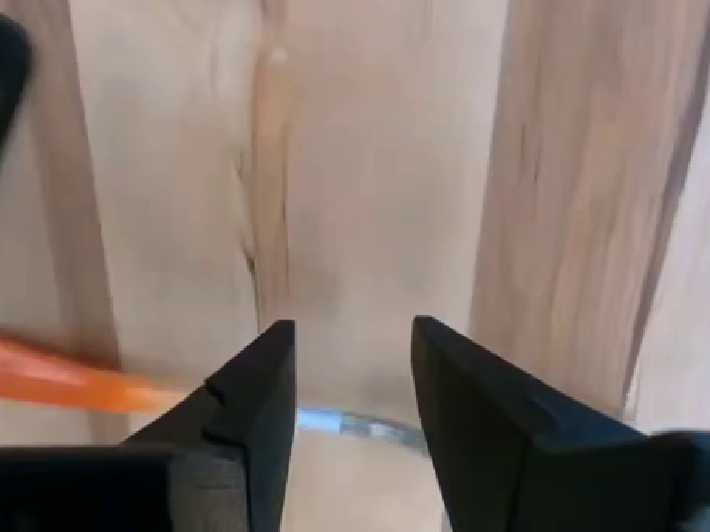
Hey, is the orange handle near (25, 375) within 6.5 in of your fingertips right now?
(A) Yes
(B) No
(A)
